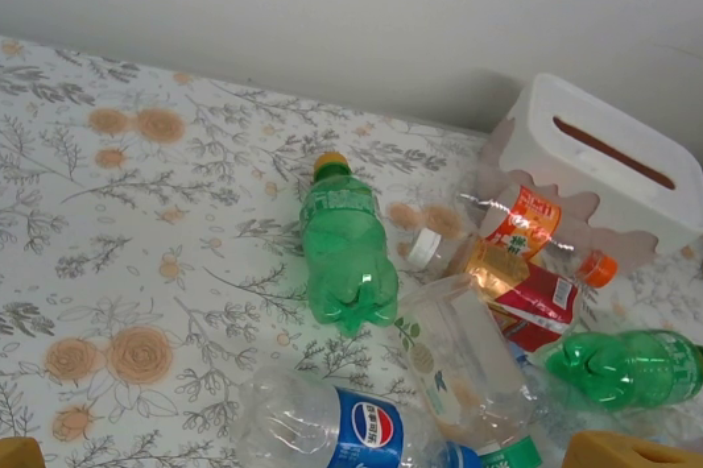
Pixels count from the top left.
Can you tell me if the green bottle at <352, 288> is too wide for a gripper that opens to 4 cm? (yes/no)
Yes
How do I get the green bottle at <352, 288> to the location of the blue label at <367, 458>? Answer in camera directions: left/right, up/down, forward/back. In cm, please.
Right by 0.2 cm; down by 9.1 cm; back by 5.0 cm
